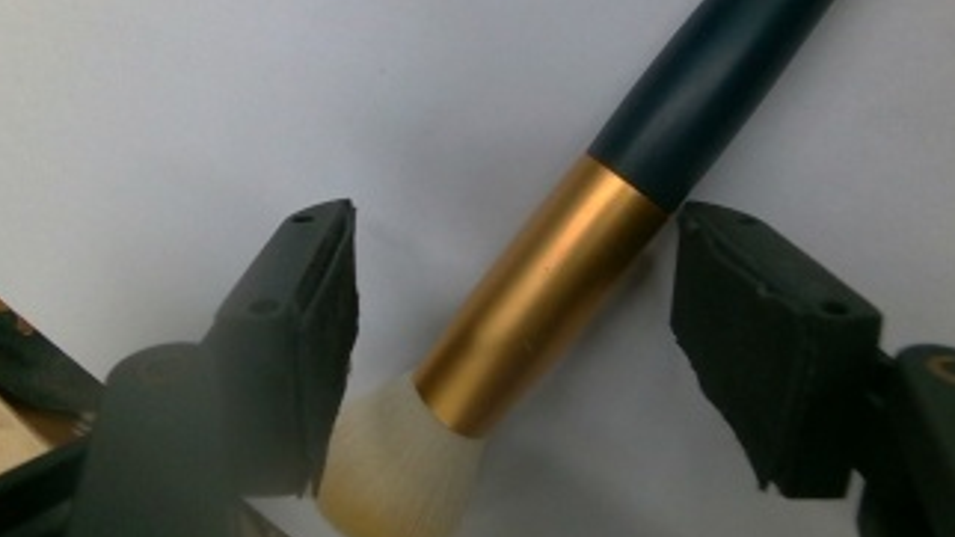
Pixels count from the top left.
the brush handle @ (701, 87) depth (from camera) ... 10 cm.
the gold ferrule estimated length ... 5 cm.
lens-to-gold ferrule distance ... 10 cm.
